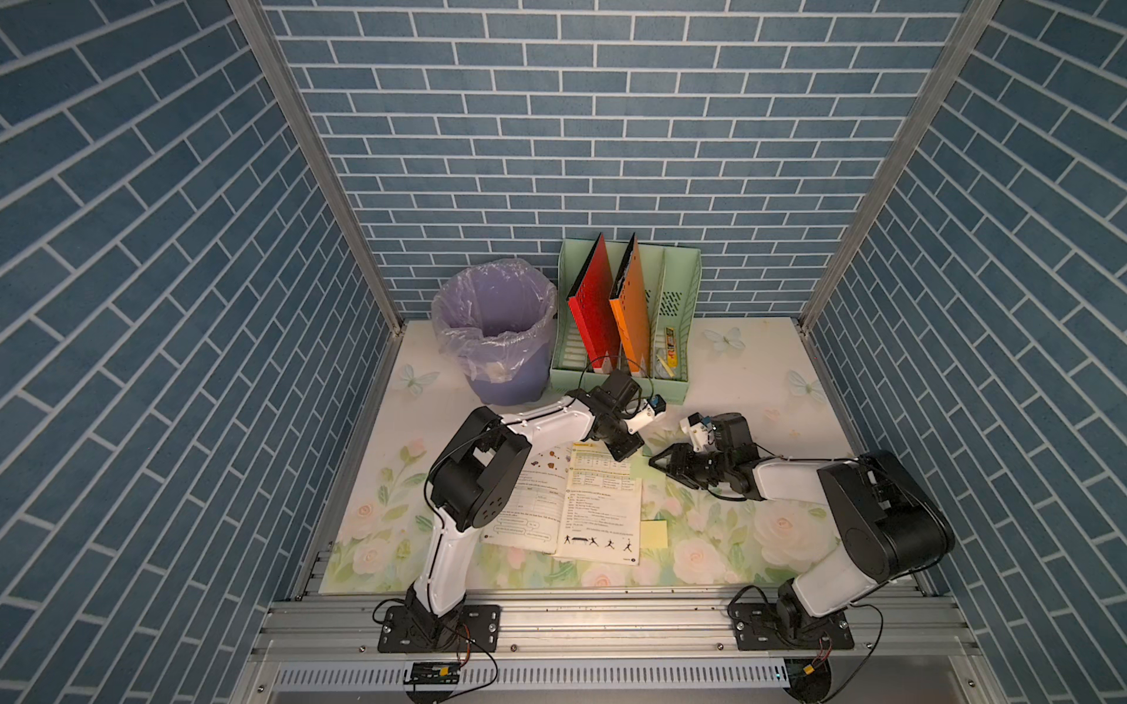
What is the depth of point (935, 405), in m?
0.818
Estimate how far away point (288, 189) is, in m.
0.823
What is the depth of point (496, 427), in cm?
56.6
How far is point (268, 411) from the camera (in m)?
0.765
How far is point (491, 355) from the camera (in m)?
0.827
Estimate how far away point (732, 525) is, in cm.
87.1
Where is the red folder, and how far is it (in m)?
(593, 303), 0.873 m
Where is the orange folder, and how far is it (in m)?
(627, 297), 0.879 m
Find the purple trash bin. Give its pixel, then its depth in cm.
(494, 321), 104.0 cm
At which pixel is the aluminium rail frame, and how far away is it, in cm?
(597, 643), 74.1 cm
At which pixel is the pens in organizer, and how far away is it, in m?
(671, 361), 1.129 m
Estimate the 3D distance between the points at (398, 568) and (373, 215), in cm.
76.6
